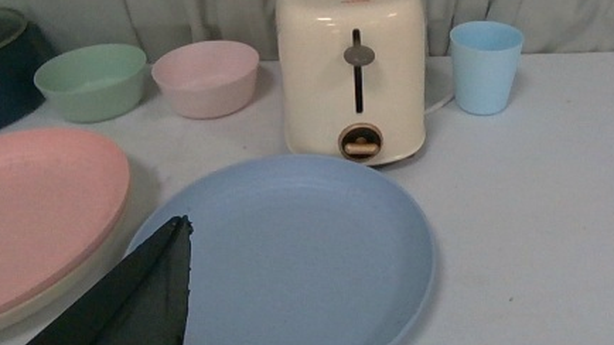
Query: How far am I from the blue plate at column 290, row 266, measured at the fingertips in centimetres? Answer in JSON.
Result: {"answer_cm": 35.2}
